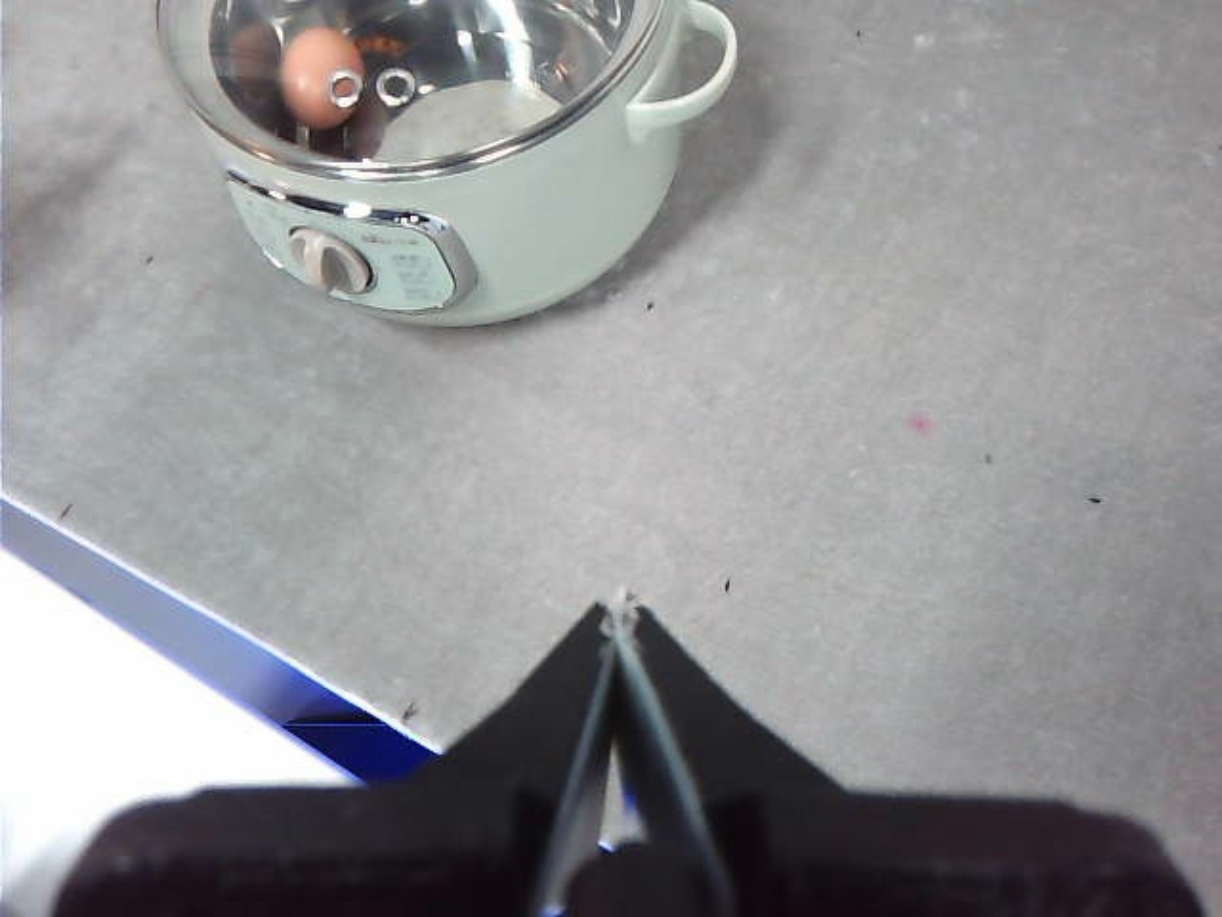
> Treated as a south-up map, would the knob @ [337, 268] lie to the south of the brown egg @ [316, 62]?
no
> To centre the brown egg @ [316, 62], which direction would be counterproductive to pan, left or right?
right
